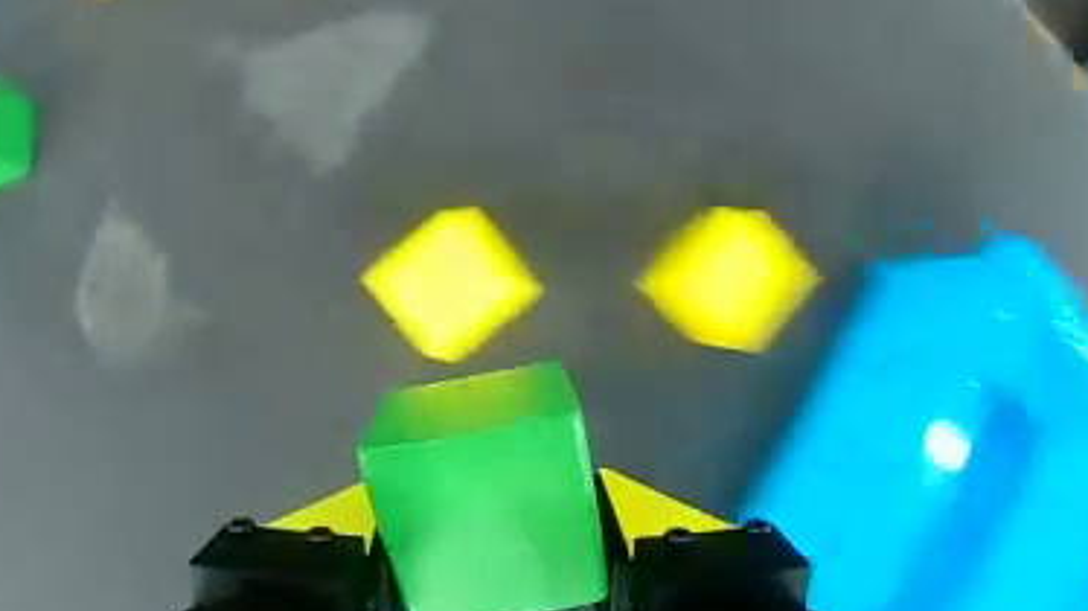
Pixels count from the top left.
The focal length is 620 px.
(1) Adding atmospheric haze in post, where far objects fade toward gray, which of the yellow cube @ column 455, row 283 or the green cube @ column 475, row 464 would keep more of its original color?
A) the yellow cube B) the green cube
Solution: B
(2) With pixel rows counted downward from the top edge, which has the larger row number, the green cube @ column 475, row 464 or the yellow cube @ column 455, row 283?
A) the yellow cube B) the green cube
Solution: B
